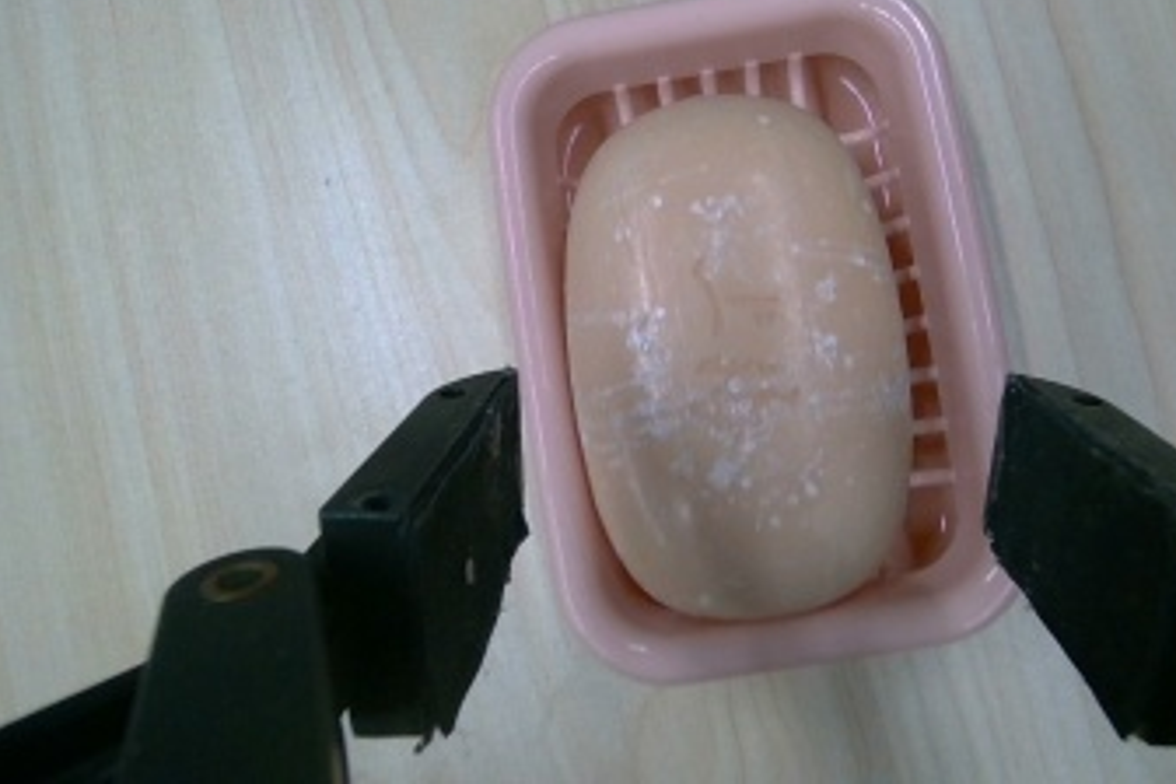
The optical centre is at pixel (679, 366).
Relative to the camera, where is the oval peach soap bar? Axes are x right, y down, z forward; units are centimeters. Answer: (0.8, -1.2, 12.1)
